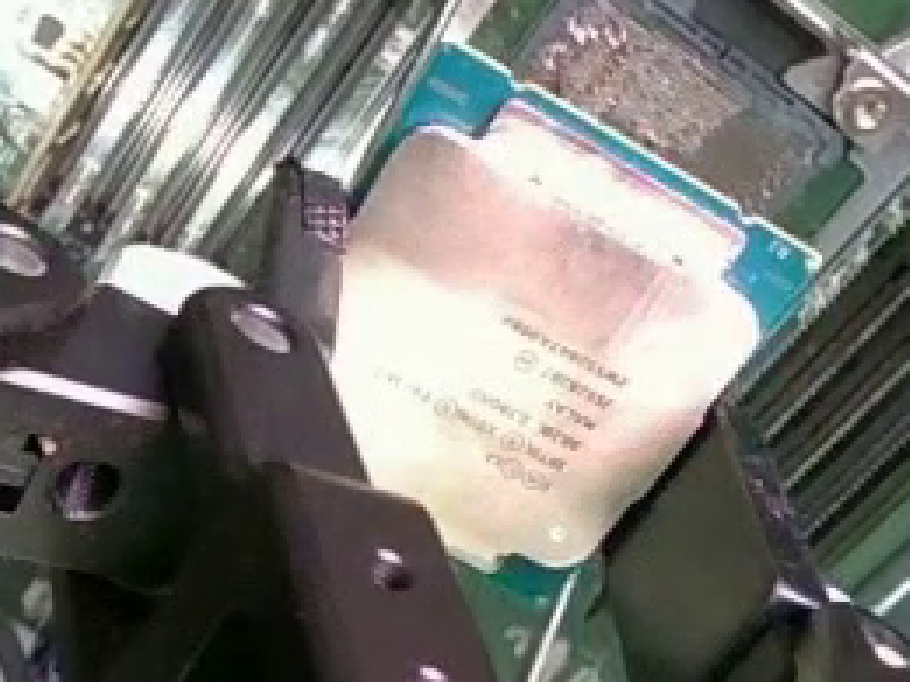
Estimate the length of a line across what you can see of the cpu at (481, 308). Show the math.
Physical size ≈ 4.3 cm
Endpoints: (348, 229), (688, 432)
Size in the image = √((688 - 348)² + (432 - 229)²) = 396 px
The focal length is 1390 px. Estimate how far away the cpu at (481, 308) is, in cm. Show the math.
Depth = focal length × physical size / size in the image = 1390 × 4.3 / 396 = 15.1 cm
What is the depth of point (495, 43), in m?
0.218
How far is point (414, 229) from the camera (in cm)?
14.2
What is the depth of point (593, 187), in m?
0.144
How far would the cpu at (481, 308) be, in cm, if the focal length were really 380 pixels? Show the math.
Depth = focal length × physical size / size in the image = 380 × 4.3 / 396 = 4.1 cm
